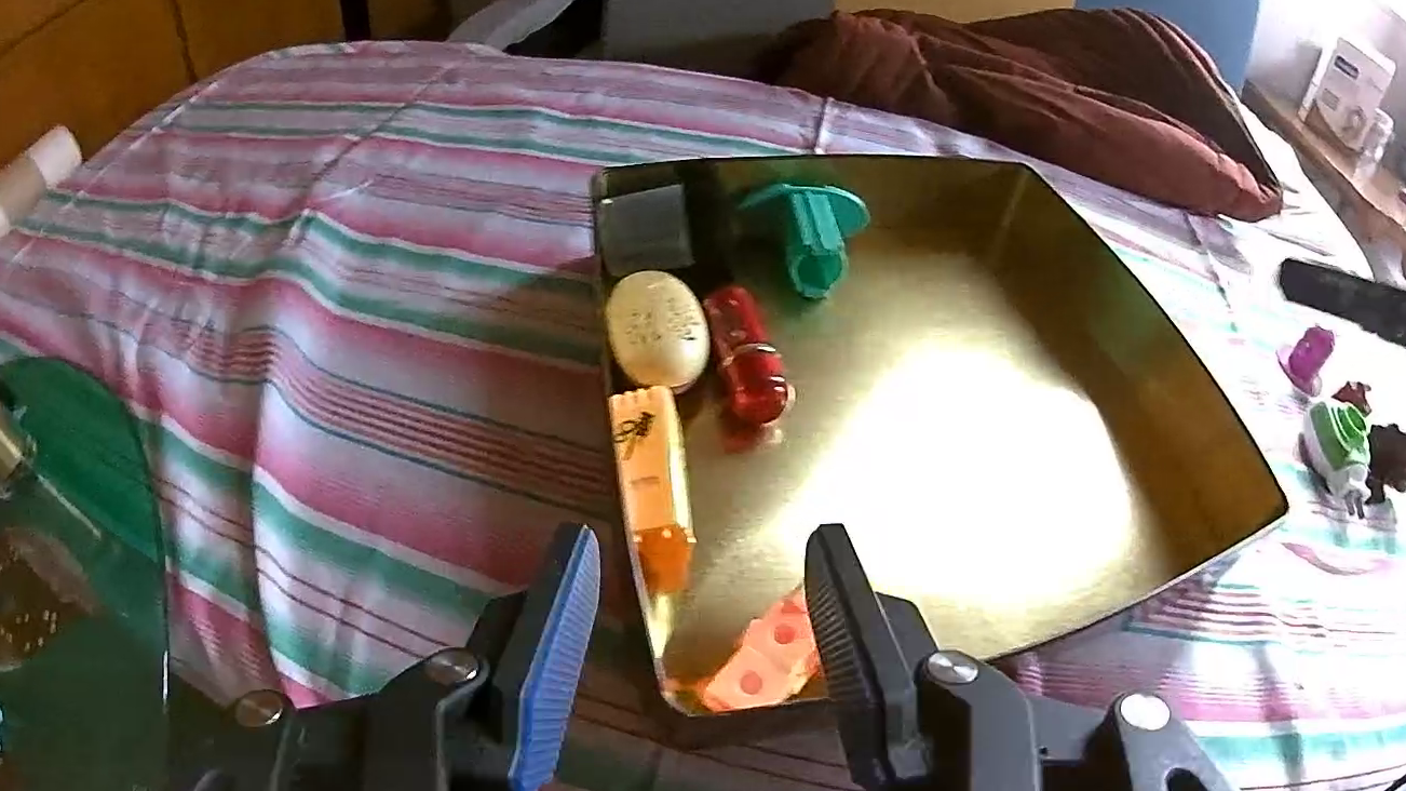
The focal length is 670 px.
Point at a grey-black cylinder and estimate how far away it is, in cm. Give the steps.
Position in the image: (651, 231)
Edge pixels: (596, 237), (688, 225)
Size in pixels = √((688 - 596)² + (237 - 225)²) = 93 px
Physical size ≈ 4.8 cm
Depth = focal length · physical size / size in pixels = 670 · 4.8 / 93 = 34.6 cm
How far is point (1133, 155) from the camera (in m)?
0.469
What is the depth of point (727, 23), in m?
0.971
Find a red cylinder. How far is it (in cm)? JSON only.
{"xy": [748, 356], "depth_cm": 27.6}
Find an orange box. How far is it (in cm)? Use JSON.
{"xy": [651, 485], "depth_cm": 22.4}
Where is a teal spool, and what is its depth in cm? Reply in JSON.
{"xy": [808, 237], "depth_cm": 32.7}
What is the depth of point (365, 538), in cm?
23.8
